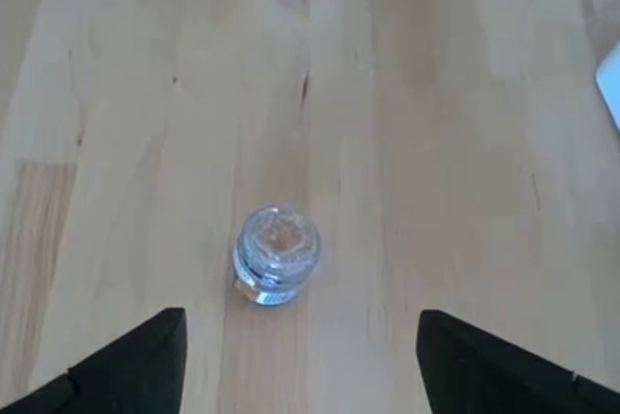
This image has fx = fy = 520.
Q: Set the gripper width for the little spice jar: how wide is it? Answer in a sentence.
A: My estimate is 3.8 centimetres.
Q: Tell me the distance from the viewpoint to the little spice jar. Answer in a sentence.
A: The camera is 24.4 centimetres from the little spice jar.
